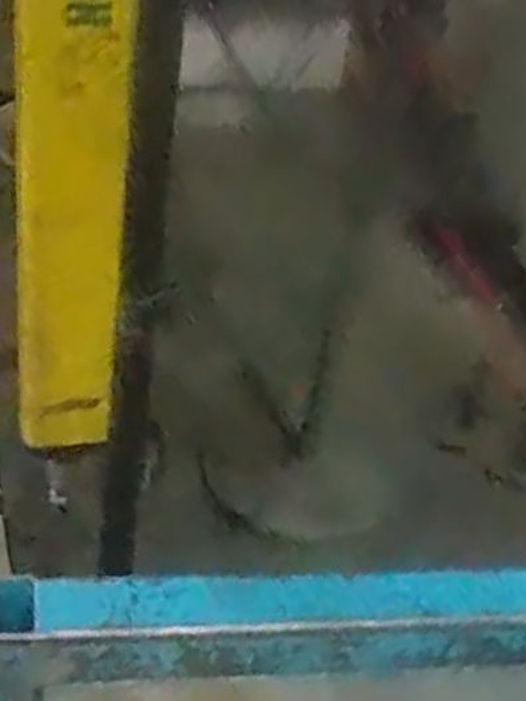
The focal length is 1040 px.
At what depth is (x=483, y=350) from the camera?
245.1 cm

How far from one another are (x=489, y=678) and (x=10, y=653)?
25.6 centimetres

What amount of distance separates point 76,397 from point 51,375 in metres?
0.021

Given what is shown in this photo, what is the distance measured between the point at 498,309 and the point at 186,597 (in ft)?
6.667

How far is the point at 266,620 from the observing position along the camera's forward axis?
1.717ft

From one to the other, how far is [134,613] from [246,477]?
1.933m

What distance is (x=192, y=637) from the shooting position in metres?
0.512

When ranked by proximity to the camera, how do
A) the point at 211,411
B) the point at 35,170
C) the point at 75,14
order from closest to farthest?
the point at 75,14 → the point at 35,170 → the point at 211,411

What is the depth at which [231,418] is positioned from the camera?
8.083 feet

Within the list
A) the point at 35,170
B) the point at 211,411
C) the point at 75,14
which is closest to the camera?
the point at 75,14

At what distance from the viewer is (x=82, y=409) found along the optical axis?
62.6 centimetres

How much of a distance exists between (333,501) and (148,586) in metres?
1.911

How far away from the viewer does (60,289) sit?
1.911 ft

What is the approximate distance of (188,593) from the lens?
527mm

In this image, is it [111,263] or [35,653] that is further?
[111,263]

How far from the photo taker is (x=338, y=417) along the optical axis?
7.989 ft

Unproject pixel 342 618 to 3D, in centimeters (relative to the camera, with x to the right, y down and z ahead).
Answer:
(4.0, 13.7, 53.2)

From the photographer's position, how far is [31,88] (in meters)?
0.503

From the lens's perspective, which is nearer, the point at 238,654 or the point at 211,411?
the point at 238,654

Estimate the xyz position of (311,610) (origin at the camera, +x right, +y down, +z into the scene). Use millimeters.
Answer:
(25, 133, 532)

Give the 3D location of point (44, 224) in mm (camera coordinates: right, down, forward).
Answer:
(-117, -67, 558)

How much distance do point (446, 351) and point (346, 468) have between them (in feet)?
1.155

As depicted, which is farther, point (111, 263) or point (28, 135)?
point (111, 263)
